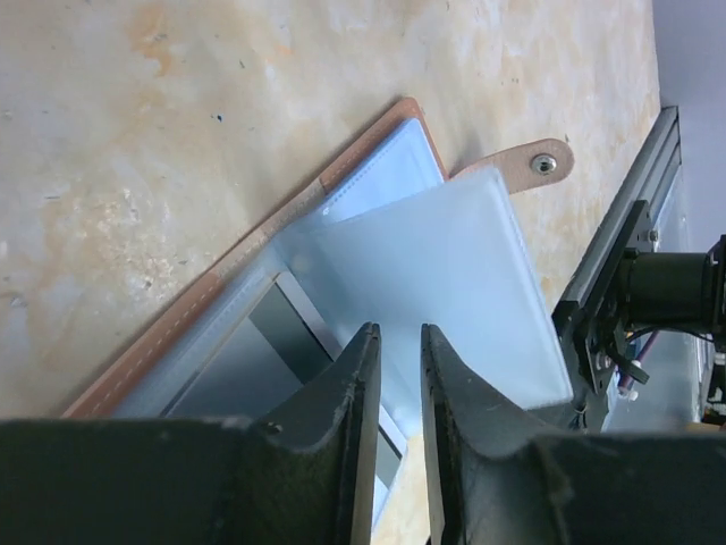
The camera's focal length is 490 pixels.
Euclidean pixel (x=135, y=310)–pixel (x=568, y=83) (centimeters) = 29.7
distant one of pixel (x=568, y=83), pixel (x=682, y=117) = pixel (x=682, y=117)
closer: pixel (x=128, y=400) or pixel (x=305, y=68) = pixel (x=128, y=400)
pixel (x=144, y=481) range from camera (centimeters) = 3.2
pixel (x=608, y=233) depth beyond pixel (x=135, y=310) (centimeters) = 27.0
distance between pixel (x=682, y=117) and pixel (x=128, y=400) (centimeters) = 67.3
